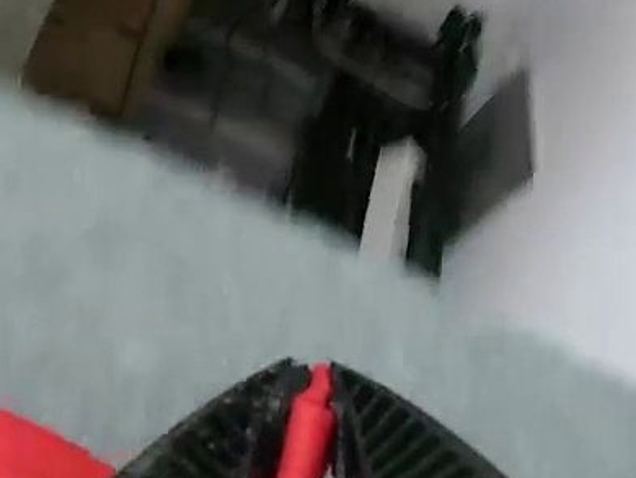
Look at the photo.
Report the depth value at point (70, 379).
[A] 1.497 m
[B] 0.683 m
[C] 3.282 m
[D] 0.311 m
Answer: [D] 0.311 m
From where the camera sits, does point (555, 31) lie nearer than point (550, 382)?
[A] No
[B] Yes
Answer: [A] No
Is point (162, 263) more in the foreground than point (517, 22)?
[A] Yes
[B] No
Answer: [A] Yes
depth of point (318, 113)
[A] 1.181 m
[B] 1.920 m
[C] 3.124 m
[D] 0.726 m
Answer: [A] 1.181 m
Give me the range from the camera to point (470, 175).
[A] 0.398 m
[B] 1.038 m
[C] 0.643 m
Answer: [B] 1.038 m
